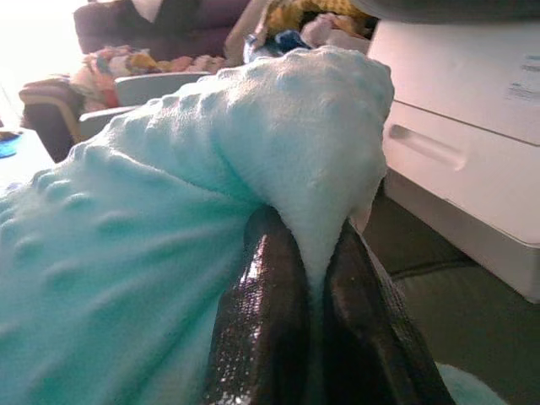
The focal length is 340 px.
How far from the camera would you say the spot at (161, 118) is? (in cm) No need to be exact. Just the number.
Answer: 13
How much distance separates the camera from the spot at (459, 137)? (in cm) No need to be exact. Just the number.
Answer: 40
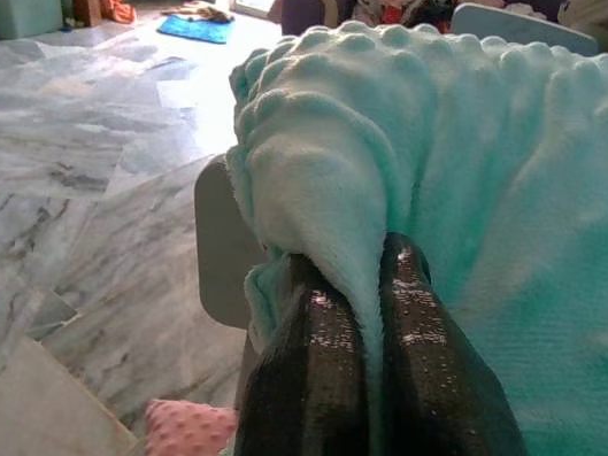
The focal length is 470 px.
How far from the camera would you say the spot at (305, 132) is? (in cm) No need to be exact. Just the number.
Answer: 10
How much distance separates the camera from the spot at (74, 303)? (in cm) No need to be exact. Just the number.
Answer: 108
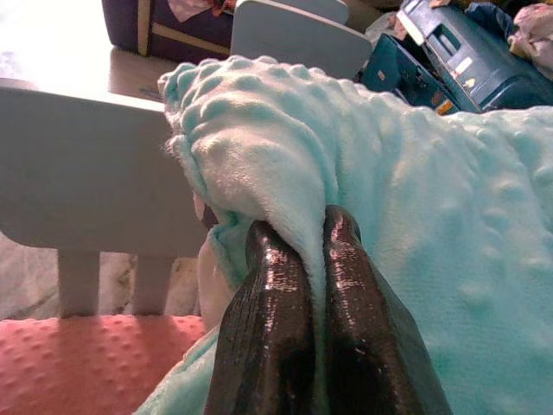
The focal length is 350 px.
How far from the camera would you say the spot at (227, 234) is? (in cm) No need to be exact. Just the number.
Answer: 11
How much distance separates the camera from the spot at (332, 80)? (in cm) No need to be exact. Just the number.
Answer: 15
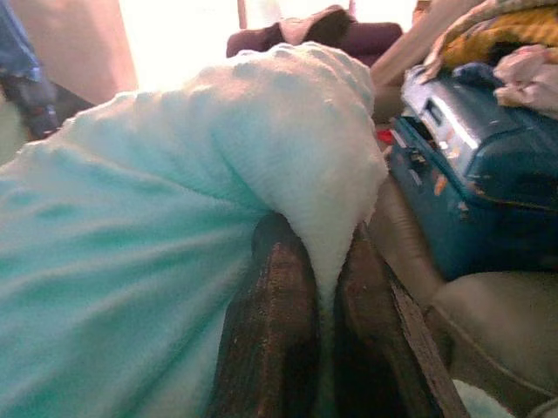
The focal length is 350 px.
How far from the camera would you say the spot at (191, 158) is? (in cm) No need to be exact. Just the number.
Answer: 11
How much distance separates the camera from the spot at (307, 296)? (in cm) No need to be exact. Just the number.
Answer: 6
